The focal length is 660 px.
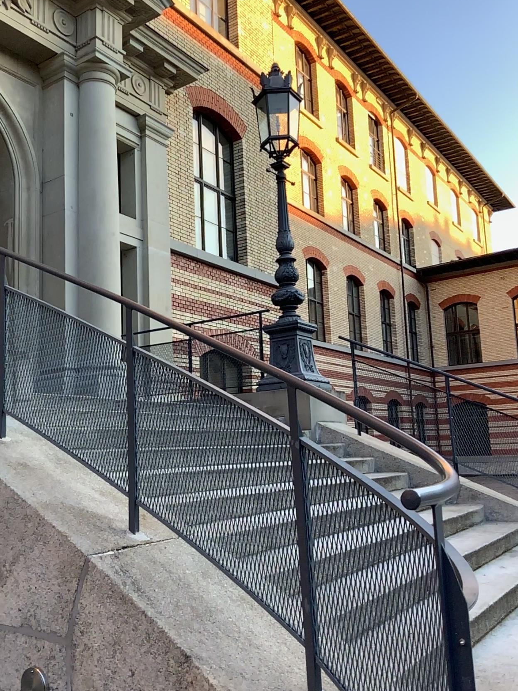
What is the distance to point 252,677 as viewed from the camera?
2.01 metres

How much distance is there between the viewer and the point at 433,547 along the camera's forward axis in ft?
4.22

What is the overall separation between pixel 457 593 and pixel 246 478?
123 centimetres

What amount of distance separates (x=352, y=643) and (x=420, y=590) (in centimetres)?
39

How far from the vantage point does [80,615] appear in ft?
8.08

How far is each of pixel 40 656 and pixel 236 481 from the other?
43.4 inches

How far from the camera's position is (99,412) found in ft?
9.76

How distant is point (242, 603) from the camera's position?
2.37 metres

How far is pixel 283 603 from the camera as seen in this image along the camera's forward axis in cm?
218

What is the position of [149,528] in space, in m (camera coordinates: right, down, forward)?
(-0.46, 0.77, 2.77)

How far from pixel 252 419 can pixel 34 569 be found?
116 cm

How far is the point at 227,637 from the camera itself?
218cm

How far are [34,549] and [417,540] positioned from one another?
5.60ft

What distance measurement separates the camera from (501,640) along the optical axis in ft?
10.8

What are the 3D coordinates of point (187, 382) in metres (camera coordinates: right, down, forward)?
(-0.29, 0.15, 2.62)

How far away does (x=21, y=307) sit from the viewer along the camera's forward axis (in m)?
3.41

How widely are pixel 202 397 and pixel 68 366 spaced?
93cm

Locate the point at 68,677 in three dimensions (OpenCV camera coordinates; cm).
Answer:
(-72, 126, 249)
